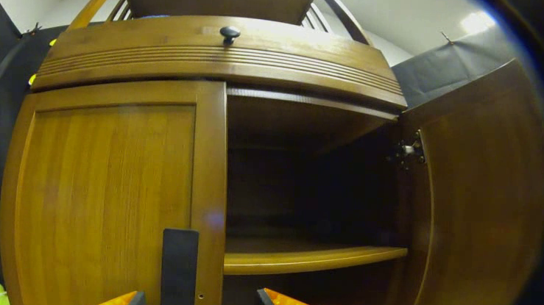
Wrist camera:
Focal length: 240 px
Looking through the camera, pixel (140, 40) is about 25.6 cm away.
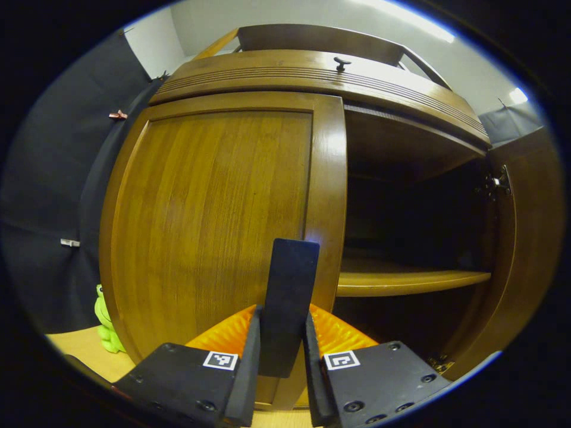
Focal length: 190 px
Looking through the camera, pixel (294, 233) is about 15.7 cm away.
